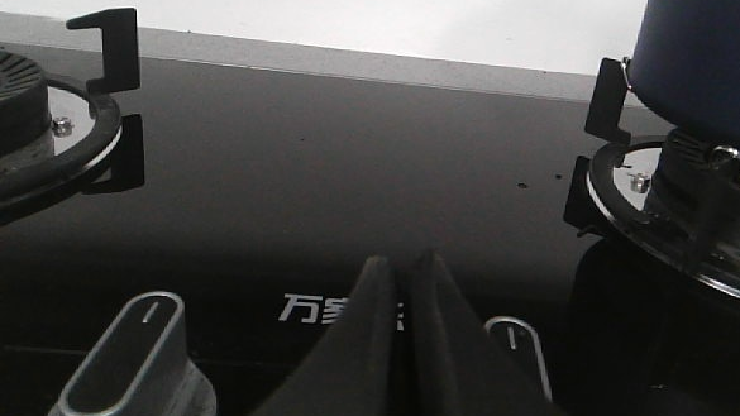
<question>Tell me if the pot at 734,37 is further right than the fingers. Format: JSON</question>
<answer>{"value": true}</answer>
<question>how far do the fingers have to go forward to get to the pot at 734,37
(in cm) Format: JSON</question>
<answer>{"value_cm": 15.2}</answer>
